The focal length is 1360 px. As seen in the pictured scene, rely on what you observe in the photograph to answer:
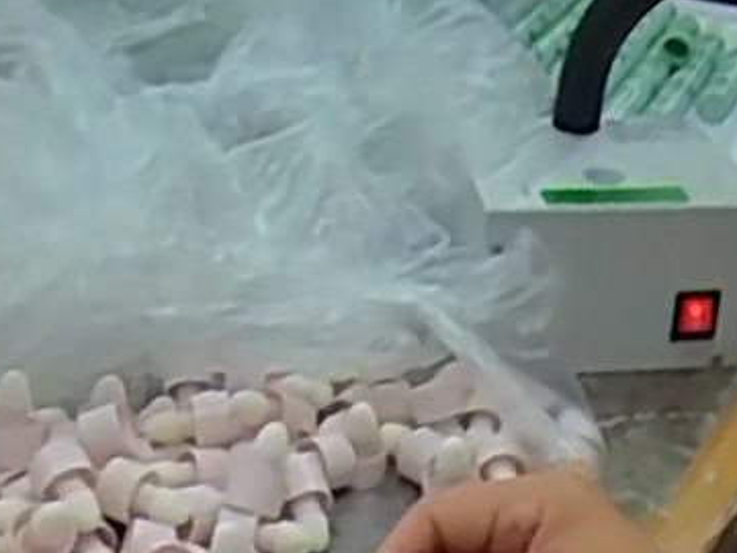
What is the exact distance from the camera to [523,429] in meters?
0.679

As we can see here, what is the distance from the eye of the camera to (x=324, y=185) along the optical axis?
71.2 cm

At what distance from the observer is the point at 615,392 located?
0.740 metres

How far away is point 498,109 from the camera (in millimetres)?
762

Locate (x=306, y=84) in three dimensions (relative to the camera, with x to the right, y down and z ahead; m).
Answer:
(-0.035, -0.109, 0.777)

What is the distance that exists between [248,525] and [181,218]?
0.143m

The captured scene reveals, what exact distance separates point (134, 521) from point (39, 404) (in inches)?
4.01

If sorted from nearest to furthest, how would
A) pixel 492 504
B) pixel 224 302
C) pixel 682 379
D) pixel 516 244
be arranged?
pixel 492 504, pixel 224 302, pixel 516 244, pixel 682 379

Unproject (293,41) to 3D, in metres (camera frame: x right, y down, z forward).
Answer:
(-0.045, -0.141, 0.821)

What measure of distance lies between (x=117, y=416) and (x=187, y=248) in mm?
86

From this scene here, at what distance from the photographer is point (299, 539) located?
0.606m

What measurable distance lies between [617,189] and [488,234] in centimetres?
8.8

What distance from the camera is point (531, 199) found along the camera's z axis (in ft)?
2.342

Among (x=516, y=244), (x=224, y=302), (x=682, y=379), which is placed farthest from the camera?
(x=682, y=379)

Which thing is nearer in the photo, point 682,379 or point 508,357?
point 508,357

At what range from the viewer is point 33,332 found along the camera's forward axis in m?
0.595

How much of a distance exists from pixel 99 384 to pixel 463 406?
18.2 centimetres

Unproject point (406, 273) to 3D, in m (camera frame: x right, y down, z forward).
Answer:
(0.019, -0.002, 0.683)

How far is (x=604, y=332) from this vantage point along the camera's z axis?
28.17 inches

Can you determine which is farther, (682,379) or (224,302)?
(682,379)

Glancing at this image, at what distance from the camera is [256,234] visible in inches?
26.32

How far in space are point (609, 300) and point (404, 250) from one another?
0.111m

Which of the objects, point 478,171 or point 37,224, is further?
point 478,171
